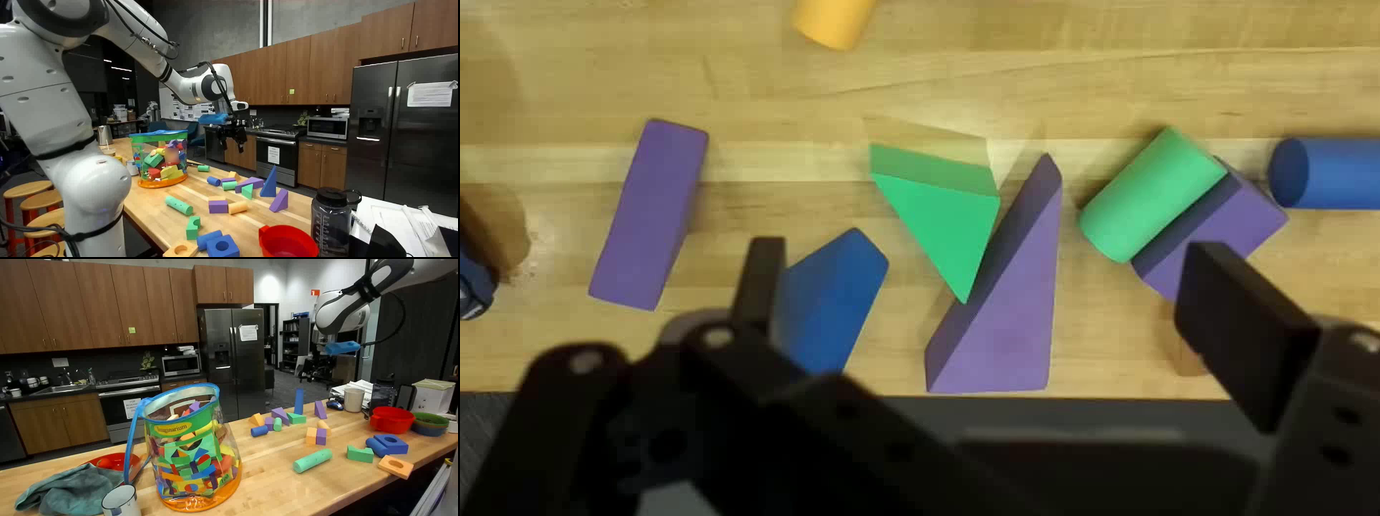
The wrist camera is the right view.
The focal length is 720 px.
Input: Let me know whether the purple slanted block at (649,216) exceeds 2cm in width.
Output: yes
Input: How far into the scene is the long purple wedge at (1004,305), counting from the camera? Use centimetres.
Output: The z-distance from the camera to the long purple wedge at (1004,305) is 41.9cm.
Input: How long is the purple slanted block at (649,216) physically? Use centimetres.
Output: At full length, the purple slanted block at (649,216) measures close to 10.5cm.
